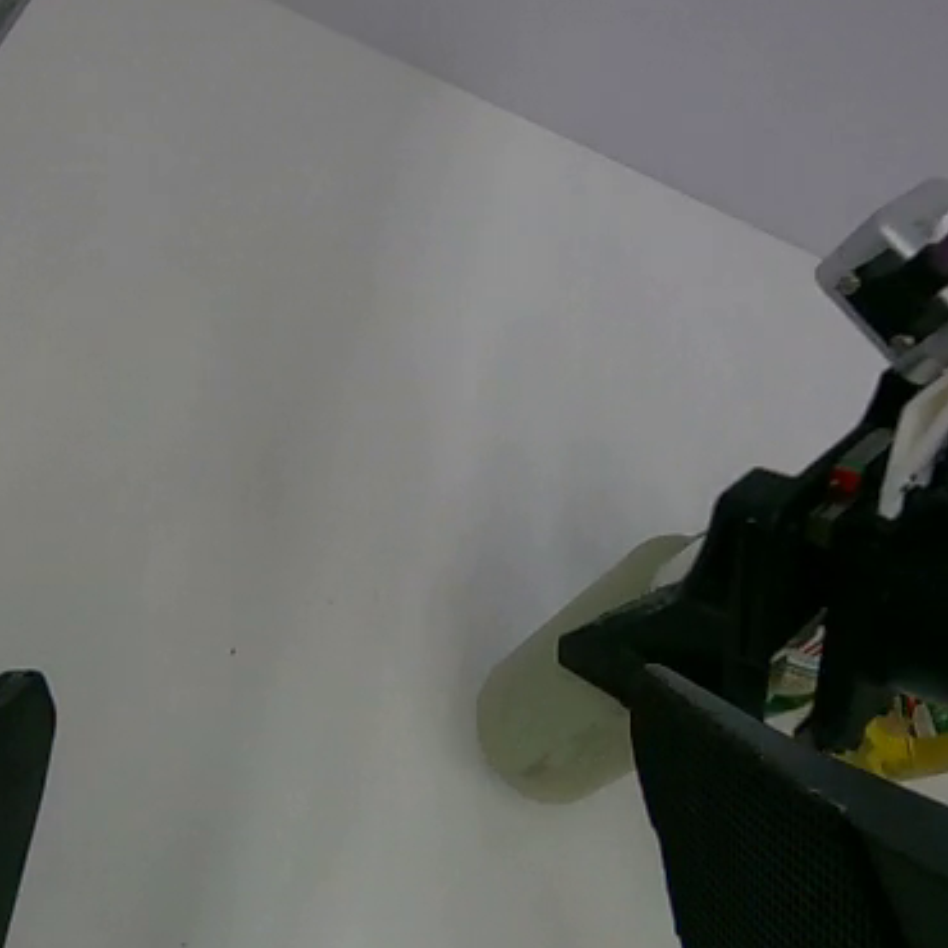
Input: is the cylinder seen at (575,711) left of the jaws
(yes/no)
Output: No
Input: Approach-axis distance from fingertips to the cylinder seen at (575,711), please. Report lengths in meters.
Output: That'd be 0.122 meters.
